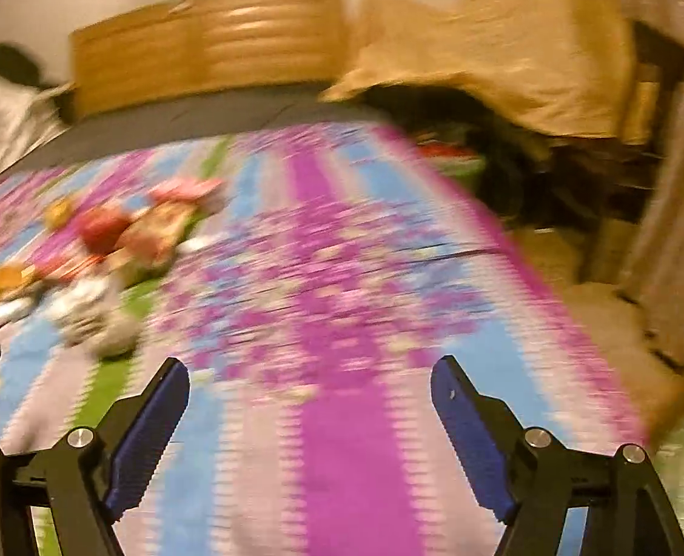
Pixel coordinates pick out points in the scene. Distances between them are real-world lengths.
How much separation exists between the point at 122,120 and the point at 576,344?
5.537 ft

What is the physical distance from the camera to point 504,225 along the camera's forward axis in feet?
4.75

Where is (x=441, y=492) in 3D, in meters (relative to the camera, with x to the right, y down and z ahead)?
(0.064, 0.132, 0.198)

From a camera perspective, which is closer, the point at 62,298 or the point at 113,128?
the point at 62,298

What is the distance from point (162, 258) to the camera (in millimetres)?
385

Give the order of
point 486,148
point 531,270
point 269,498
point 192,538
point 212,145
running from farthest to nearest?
point 486,148 > point 212,145 > point 531,270 > point 269,498 > point 192,538

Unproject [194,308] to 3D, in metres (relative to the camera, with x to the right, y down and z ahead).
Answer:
(-0.146, 0.032, 0.349)

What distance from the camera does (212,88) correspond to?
1626 millimetres

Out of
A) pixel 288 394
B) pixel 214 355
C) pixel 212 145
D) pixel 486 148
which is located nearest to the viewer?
pixel 288 394

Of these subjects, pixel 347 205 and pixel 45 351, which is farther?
pixel 347 205

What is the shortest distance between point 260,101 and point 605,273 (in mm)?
1525

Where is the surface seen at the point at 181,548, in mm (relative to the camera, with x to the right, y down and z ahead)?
(-88, 158, 158)

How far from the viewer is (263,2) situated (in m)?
1.45

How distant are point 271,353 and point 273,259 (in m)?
0.14

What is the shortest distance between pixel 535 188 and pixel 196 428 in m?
1.57

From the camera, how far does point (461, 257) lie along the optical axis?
1.334 ft

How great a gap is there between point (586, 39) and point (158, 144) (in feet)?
5.31

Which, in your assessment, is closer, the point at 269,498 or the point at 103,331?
the point at 269,498

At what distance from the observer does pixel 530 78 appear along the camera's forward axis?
3.749ft

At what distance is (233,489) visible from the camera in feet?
0.65

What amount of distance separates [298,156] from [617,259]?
4.042 feet

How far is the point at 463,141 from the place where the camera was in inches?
52.13

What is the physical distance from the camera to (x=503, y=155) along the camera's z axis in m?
1.33
